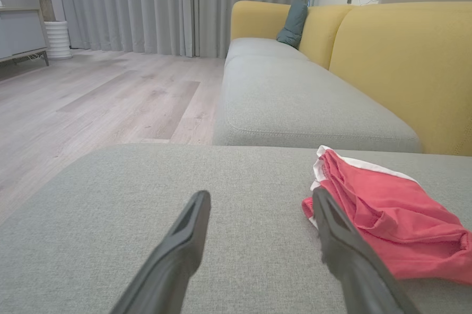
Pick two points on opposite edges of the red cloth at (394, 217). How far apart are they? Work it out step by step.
True span ≈ 18.9 cm
Opposite edges: (321, 148), (464, 283)
Span in pixels = √((464 − 321)² + (283 − 148)²) = 197 px
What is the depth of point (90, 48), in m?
3.333
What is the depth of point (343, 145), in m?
0.652
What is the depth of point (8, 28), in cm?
189.7
